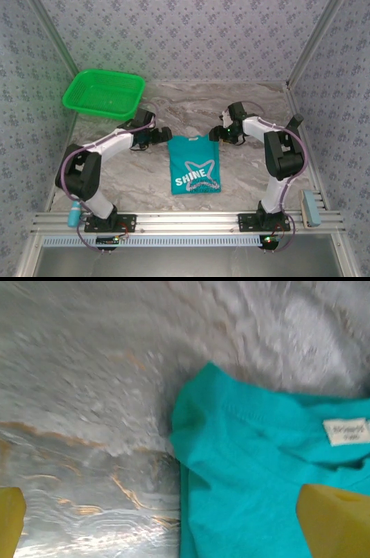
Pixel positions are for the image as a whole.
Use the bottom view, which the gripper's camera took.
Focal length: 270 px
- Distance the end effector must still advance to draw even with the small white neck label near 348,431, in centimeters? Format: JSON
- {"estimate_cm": 8}
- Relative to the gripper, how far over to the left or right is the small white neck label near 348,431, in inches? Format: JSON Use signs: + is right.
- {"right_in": 5}
